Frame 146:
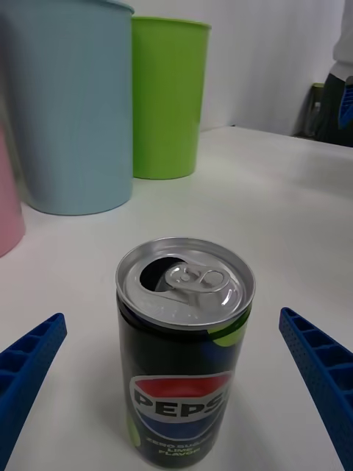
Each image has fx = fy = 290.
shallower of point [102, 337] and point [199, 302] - point [199, 302]
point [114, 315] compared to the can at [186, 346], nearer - the can at [186, 346]
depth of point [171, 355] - 0.096 m
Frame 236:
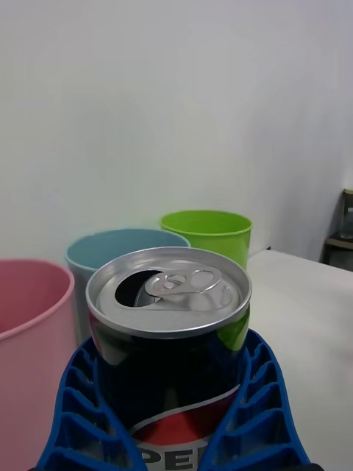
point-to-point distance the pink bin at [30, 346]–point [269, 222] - 0.858 m
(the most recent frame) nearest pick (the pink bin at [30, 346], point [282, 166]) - the pink bin at [30, 346]
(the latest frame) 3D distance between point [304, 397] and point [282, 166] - 0.698 m
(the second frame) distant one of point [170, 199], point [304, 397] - point [170, 199]
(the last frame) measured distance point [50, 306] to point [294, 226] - 0.982 m
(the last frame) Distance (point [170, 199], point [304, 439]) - 0.451 m
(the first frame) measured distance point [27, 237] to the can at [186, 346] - 0.282 m
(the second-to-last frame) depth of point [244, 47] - 0.836 m
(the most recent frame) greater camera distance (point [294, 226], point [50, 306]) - point [294, 226]
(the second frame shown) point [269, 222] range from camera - 0.958 m
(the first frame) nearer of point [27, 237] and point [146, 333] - point [146, 333]
